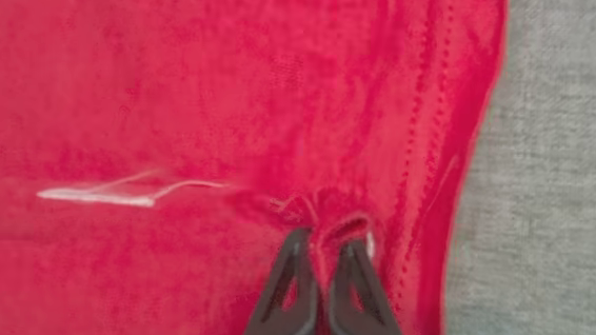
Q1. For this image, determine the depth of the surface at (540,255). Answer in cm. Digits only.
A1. 9.9

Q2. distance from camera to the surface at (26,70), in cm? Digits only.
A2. 13.5

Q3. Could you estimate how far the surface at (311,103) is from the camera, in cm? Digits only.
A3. 11.3

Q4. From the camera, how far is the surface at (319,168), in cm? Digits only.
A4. 10.8

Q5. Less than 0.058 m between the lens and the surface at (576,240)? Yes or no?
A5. no

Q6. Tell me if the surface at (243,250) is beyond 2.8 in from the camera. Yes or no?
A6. yes

